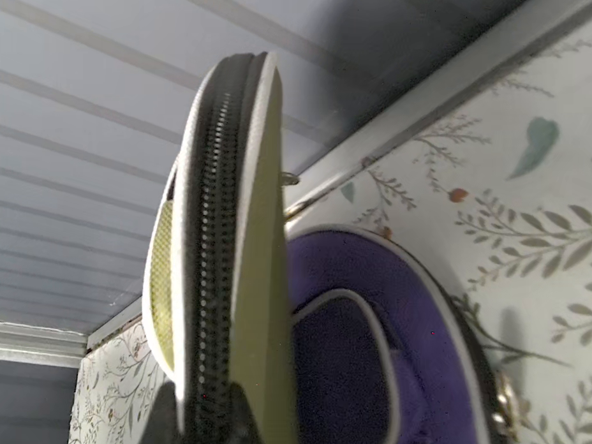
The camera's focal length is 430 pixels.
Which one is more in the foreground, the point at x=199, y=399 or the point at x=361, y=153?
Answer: The point at x=199, y=399
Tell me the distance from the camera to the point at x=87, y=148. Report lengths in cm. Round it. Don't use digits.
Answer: Thirty-one centimetres
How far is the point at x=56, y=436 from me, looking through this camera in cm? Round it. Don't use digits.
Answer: Sixty-nine centimetres
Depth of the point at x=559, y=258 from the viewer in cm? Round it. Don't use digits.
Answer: Nineteen centimetres
